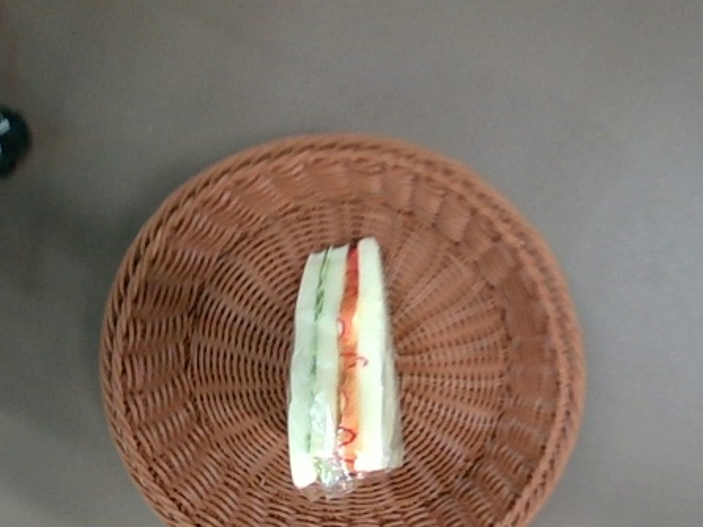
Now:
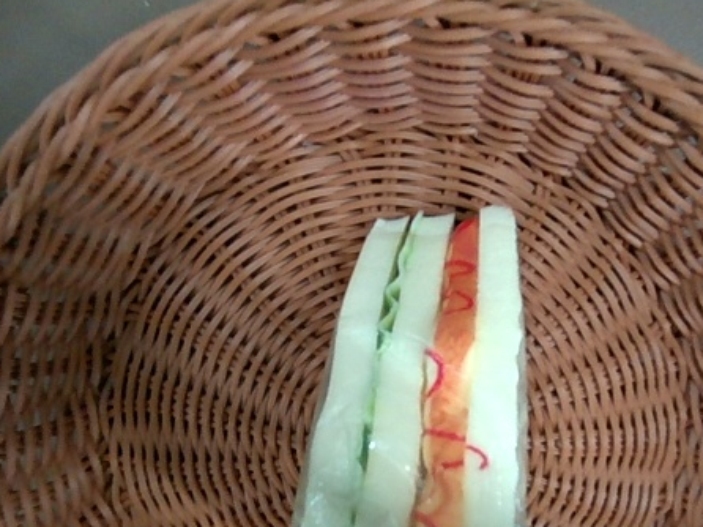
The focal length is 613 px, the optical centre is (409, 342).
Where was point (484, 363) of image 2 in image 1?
[363, 320]
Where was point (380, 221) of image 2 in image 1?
[313, 254]
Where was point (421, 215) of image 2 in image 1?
[334, 246]
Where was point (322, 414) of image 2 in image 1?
[293, 355]
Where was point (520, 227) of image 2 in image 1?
[391, 242]
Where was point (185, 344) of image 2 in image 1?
[226, 334]
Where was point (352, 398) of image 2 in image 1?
[305, 346]
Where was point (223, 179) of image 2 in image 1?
[229, 245]
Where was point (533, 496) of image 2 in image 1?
[426, 387]
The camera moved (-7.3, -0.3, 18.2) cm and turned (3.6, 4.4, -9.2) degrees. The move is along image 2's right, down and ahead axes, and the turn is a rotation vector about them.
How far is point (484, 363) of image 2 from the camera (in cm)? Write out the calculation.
Same point in image 1: (363, 320)
Lens distortion: small
With the camera's turn undone = (363, 320) rotated by (-3.6, -4.4, 9.2) degrees = (317, 347)
Shift in x = 317 - 484 = -167 px
Pixels from centre = 317 - 409 = -92 px
Depth = (focal length * move right - pixels from centre * move ahead) / shift = (613 * (-7.3) - (-92) * 18.2) / (-167) = (-4474.9 - (-1674.4)) / (-167) = -2800.5 / (-167) = 16.8 cm
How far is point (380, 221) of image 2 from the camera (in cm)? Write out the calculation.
Same point in image 1: (313, 254)
Lens distortion: small
With the camera's turn undone = (313, 254) rotated by (-3.6, -4.4, 9.2) degrees = (278, 274)
Shift in x = 278 - 380 = -102 px
Pixels from centre = 278 - 409 = -131 px
Depth = (focal length * move right - pixels from centre * move ahead) / shift = (613 * (-7.3) - (-131) * 18.2) / (-102) = (-4474.9 - (-2384.2)) / (-102) = -2090.7 / (-102) = 20.5 cm
